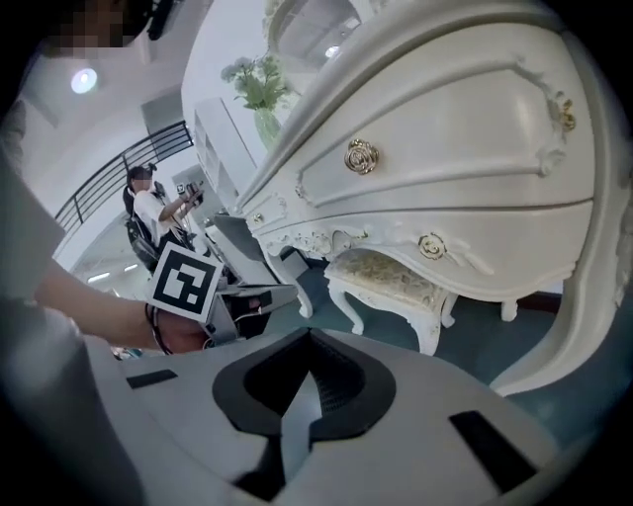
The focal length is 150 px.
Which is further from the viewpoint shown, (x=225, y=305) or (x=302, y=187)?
(x=302, y=187)

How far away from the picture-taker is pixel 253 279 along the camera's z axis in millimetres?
1205

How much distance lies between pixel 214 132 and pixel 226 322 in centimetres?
151.5

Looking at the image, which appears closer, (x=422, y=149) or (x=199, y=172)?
(x=422, y=149)

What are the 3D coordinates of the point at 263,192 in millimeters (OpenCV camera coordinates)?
(-131, -161, 366)

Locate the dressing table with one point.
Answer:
[465,167]

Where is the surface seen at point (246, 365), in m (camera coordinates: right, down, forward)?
(-0.033, 0.055, 0.061)

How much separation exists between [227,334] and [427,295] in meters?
0.323

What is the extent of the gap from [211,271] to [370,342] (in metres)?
0.156

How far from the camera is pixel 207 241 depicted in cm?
230.4

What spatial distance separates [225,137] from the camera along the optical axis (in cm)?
96.2

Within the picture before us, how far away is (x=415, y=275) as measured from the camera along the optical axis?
27.5cm

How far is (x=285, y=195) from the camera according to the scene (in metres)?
0.308

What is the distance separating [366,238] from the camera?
20.1 centimetres

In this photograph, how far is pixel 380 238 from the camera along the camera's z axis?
17.8 cm

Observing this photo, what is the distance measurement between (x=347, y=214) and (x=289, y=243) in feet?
0.826

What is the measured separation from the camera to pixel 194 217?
2.556m
